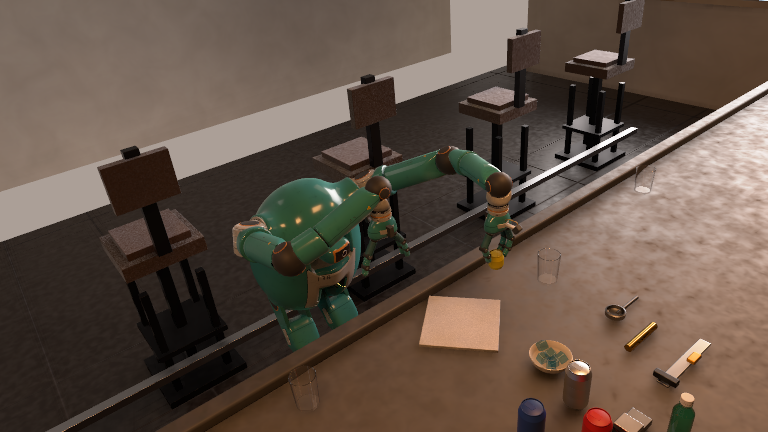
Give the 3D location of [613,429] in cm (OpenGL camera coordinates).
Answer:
(52.3, -48.7, -127.2)

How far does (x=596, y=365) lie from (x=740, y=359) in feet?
1.191

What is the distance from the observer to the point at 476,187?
4.352 meters

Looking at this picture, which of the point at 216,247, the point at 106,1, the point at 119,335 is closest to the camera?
the point at 119,335

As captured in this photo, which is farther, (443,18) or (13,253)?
(443,18)

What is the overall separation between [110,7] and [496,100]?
3.751 m

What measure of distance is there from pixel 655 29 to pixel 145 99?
5.077m

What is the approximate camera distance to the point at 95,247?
4.055 m

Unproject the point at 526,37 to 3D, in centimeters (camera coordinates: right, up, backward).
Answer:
(84.1, 105.3, -329.3)

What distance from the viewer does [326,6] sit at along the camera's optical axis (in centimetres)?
646.1

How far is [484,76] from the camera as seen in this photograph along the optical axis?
682.5 cm

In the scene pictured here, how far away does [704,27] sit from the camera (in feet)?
16.725

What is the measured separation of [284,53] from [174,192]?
4.434 m

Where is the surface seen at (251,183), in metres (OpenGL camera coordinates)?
(-1.131, 0.277, -4.764)

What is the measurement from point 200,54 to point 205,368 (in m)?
3.933

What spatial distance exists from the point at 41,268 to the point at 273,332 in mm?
1951

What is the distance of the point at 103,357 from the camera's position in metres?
3.028

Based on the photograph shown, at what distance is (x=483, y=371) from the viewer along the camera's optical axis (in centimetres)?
147.6

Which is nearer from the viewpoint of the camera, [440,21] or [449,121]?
[449,121]

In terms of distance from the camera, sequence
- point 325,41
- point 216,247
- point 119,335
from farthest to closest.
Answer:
point 325,41
point 216,247
point 119,335

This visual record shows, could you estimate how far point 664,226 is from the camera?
1.995 m

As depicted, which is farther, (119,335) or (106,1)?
(106,1)

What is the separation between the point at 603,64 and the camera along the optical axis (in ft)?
13.396
